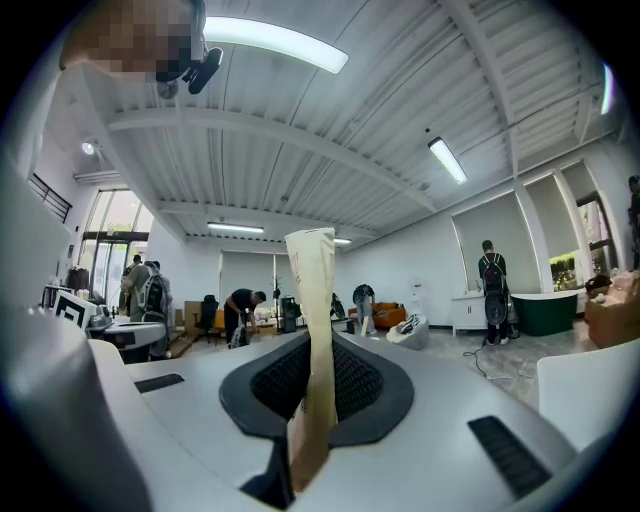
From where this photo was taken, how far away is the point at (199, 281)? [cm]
366.1 cm
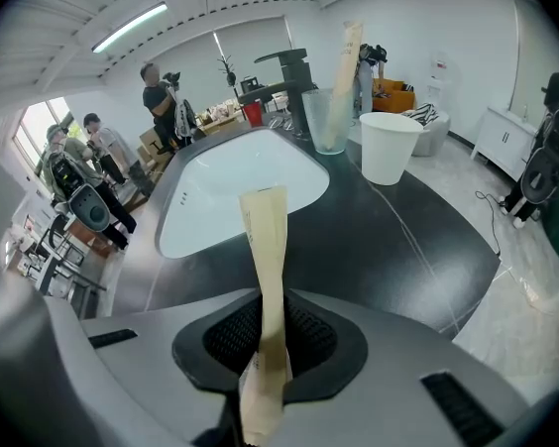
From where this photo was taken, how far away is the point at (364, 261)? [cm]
12.9 cm
